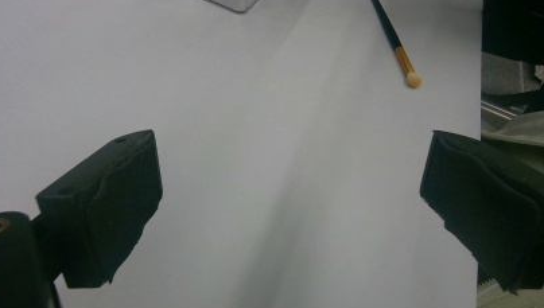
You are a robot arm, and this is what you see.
Query: I need to know: is the spot at x=420, y=143 nearer the camera than the spot at x=323, y=191 is?
Result: nope
Query: What depth does the camera see the spot at x=384, y=66 at? Tell me briefly.
Result: That's 273 mm.
Query: Find the distance between the spot at x=384, y=66 and the spot at x=323, y=191. Tell me briefly.
Result: Approximately 150 mm.
